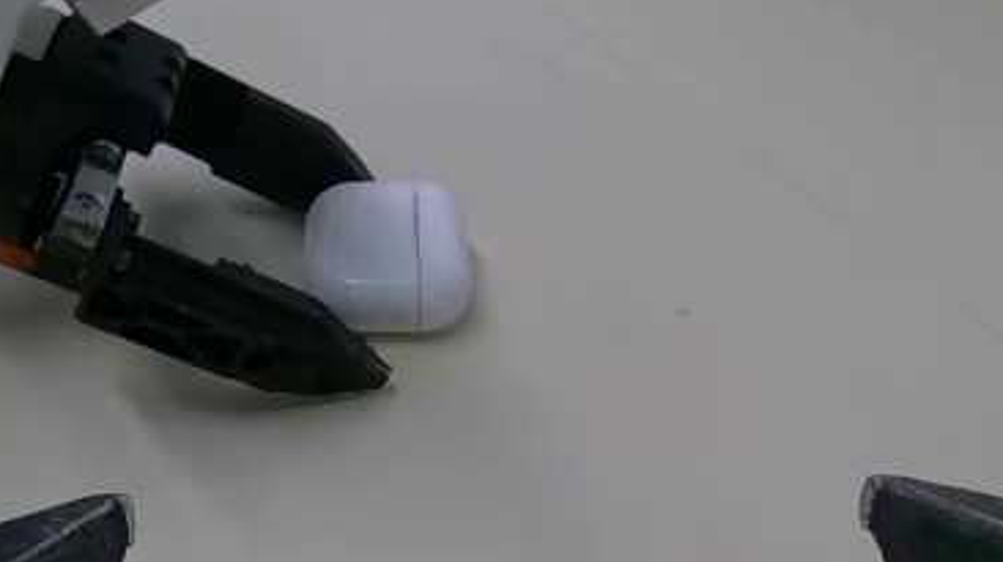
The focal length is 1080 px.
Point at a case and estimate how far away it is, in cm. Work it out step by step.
Location: (393, 253)
Edges: (302, 257), (472, 257)
Size in pixels = 472 - 302 = 170 px
Physical size ~ 4.5 cm
Distance from the camera = focal length * physical size / size in pixels = 1080 * 4.5 / 170 = 28.6 cm
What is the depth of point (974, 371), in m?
0.29
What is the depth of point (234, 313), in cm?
25.2
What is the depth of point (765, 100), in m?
0.39
